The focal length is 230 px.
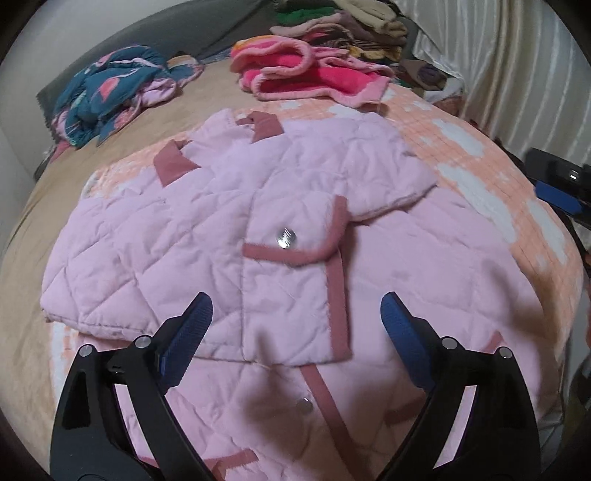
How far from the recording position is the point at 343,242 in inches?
8.72

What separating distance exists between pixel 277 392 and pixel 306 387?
0.88 inches

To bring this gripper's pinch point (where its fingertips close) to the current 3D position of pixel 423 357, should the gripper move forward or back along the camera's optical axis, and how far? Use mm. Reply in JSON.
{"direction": "back", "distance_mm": 68}

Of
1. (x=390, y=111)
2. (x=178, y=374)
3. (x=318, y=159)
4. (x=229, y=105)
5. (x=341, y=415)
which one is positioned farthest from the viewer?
(x=229, y=105)

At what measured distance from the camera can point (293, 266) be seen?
0.165m

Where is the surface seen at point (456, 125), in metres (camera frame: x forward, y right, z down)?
(0.403, 0.393, -0.266)

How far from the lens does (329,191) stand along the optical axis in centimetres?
23.3

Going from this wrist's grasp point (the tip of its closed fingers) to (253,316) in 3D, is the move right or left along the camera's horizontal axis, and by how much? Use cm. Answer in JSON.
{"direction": "left", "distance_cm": 3.0}

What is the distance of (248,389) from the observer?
14.5 cm

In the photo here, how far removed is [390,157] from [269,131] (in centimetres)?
19.8

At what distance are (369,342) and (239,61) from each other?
0.820 metres

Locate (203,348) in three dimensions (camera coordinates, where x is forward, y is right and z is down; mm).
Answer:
(157, -74, 91)

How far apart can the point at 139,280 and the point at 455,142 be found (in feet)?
1.852

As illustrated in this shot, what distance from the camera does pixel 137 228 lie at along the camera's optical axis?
194 millimetres

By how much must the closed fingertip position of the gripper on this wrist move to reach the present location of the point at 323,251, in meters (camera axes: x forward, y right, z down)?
(0.032, 0.020, -0.023)

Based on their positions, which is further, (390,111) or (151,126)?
(151,126)

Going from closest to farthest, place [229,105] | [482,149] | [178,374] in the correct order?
[178,374] < [482,149] < [229,105]

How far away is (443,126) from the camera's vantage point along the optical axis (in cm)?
39.9

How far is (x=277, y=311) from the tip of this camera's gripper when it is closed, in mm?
35

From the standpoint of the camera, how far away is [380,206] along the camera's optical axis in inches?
9.08

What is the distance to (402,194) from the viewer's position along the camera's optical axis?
0.777 feet

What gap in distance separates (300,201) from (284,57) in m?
0.577

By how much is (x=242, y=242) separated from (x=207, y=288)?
0.049 m

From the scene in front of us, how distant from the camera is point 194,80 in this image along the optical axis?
86.8cm

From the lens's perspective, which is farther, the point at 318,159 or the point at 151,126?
the point at 151,126

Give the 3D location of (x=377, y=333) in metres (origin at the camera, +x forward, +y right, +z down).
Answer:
(0.162, 0.066, 0.079)

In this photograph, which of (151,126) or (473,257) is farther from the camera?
(151,126)
